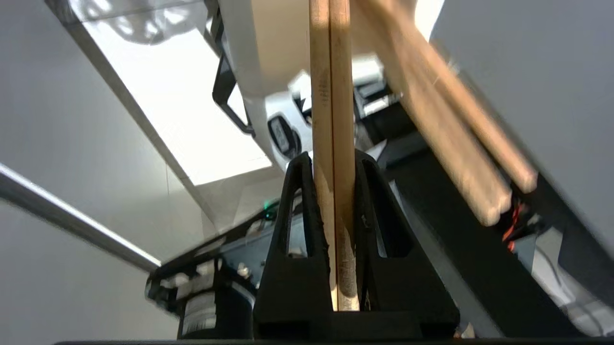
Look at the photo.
The camera sees the surface at x=160, y=298 at a depth of 15 inches.
Between the surface at x=207, y=322 and the surface at x=295, y=120, the one lying at greater depth is the surface at x=295, y=120.
Looking at the surface at x=131, y=24 and the surface at x=445, y=260, the camera sits closer to the surface at x=445, y=260.
From the lens, the surface at x=75, y=247 is about 16 inches away.
The surface at x=167, y=74 lies at roughly 31 inches from the camera.
The straight-line distance between the surface at x=207, y=322 and the surface at x=160, y=298 is 3 inches.
